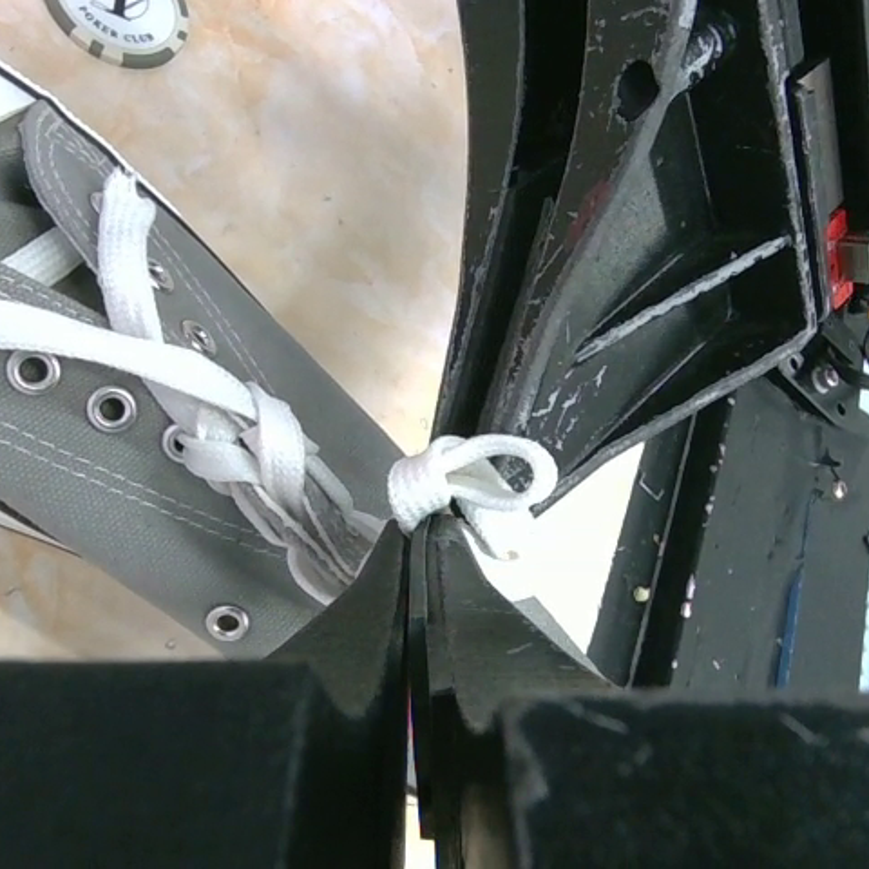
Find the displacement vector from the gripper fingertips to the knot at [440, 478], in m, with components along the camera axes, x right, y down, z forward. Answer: (0.003, -0.012, -0.016)
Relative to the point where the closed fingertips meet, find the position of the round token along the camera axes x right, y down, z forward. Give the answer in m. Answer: (-0.086, -0.129, 0.068)
